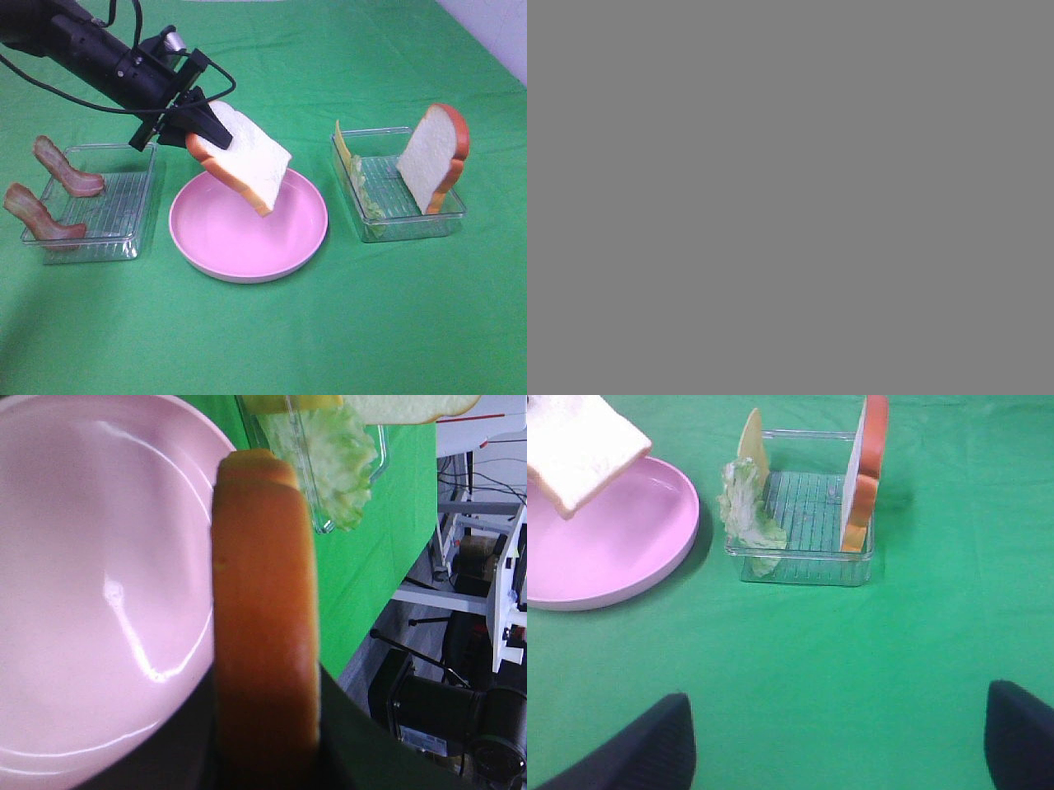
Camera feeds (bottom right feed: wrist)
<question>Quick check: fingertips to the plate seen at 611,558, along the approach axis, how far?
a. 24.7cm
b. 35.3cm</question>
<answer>b</answer>
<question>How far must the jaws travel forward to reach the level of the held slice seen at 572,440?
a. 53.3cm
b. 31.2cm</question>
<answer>b</answer>
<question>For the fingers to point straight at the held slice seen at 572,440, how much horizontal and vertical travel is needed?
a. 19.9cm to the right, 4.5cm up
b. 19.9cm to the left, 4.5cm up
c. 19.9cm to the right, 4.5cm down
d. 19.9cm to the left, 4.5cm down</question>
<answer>b</answer>
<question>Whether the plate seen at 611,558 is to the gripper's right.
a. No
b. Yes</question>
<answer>a</answer>
